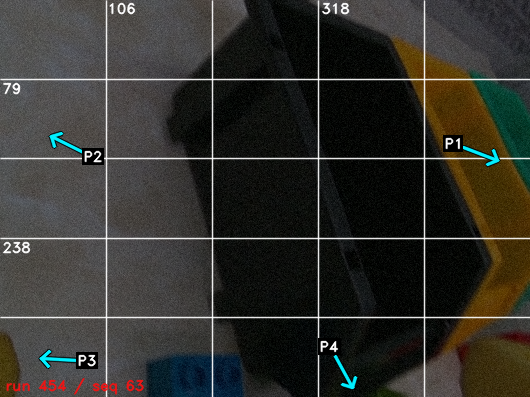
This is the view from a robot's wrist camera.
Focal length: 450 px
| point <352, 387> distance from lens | 0.190 m. |
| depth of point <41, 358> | 0.147 m. |
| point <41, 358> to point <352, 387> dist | 0.123 m. |
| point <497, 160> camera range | 0.334 m. |
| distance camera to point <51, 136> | 0.182 m. |
